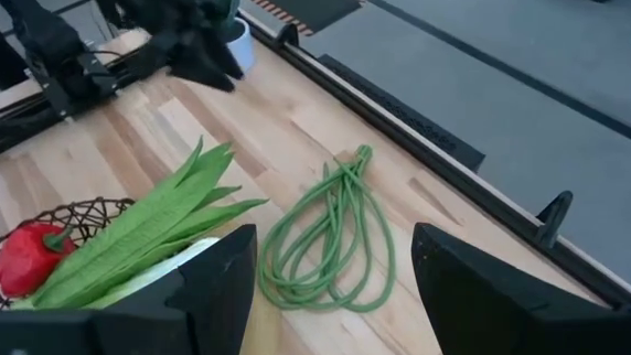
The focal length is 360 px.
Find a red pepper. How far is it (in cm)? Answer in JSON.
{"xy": [39, 244], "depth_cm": 41.4}
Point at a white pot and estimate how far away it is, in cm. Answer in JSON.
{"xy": [239, 45], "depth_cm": 70.6}
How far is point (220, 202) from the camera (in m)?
0.574
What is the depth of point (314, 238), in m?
0.530
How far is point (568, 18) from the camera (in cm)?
219.6
